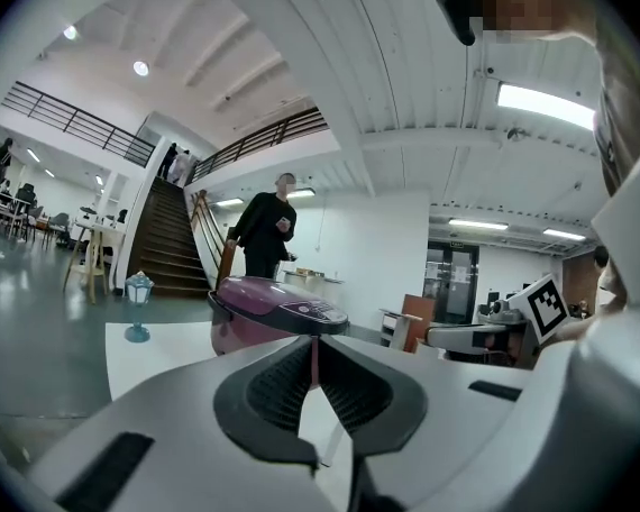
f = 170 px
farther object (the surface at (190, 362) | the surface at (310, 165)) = surface at (310, 165)
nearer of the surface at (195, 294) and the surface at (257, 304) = surface at (257, 304)
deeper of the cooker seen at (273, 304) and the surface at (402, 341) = surface at (402, 341)
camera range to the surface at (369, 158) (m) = 2.30
